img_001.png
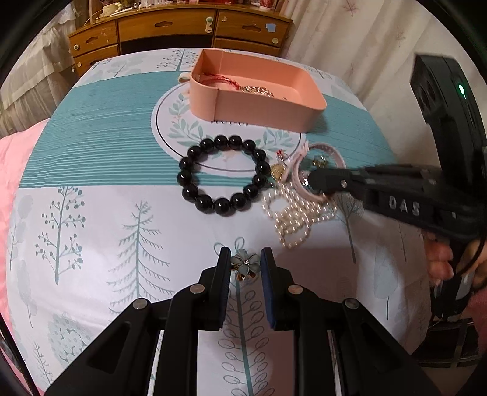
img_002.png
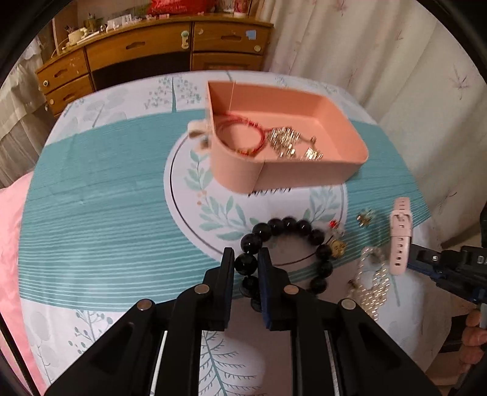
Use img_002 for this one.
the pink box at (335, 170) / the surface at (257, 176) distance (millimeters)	85
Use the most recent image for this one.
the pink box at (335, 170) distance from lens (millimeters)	173
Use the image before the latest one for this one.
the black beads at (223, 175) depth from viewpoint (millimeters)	182
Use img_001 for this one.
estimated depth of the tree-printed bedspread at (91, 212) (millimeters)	139
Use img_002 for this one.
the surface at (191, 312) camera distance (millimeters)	64
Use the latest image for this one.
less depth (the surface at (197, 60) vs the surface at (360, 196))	surface at (360, 196)
